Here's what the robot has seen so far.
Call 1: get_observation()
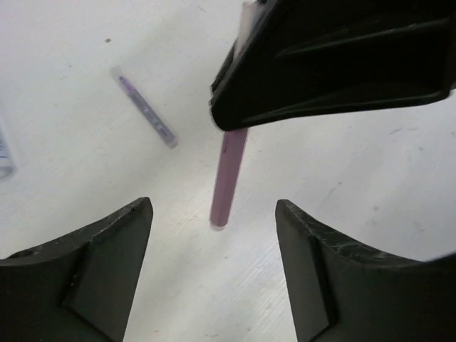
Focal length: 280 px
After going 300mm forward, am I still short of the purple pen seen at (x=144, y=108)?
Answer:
nope
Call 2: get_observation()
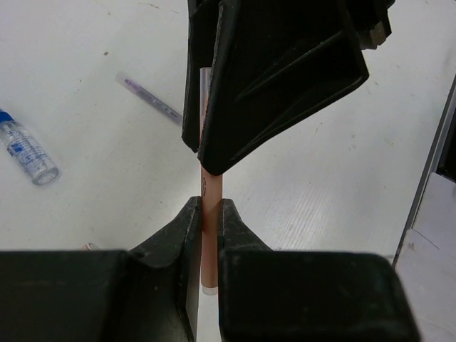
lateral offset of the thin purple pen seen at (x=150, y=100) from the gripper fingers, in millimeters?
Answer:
left: 96mm
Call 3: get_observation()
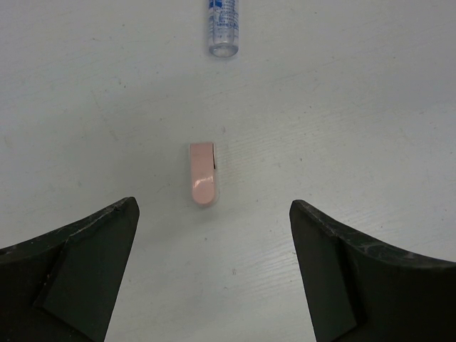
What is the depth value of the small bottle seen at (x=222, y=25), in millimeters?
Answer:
289mm
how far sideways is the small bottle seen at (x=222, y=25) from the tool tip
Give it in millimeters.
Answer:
right: 4mm
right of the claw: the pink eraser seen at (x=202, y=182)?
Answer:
nope
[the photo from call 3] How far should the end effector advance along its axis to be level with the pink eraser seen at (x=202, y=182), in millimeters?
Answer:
79mm
